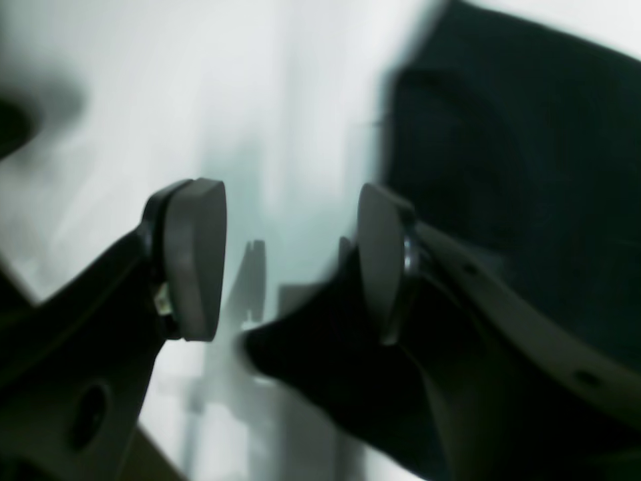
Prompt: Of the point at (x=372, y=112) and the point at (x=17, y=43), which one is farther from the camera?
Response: the point at (x=17, y=43)

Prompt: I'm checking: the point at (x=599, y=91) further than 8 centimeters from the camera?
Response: yes

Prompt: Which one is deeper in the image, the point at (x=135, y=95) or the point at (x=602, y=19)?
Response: the point at (x=135, y=95)

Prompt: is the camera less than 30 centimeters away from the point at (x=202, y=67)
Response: yes

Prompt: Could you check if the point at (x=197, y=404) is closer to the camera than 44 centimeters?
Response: yes

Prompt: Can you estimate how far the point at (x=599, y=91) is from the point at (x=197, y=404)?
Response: 25.6 centimeters

